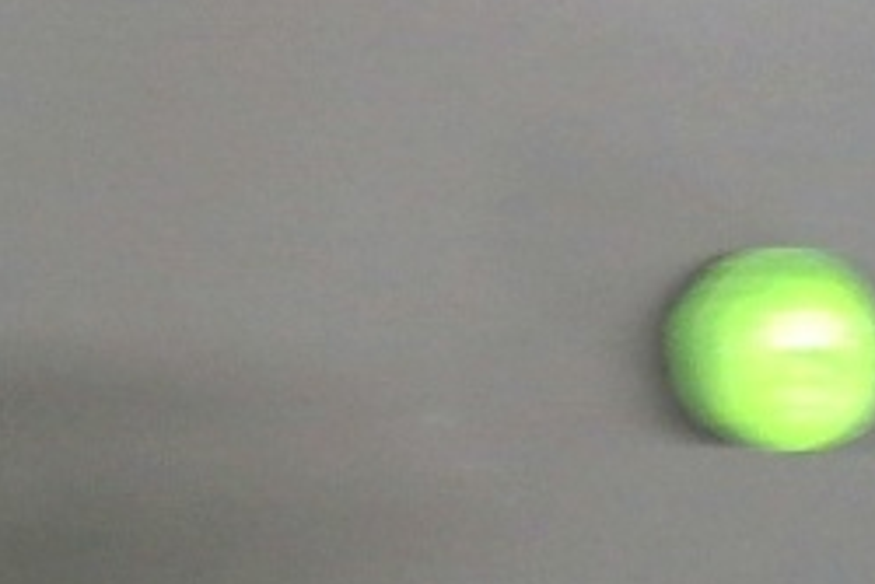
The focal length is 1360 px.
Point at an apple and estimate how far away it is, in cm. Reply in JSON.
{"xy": [785, 351], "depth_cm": 47.0}
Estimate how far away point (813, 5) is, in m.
0.525
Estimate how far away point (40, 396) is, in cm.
54.8
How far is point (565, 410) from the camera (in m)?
0.548
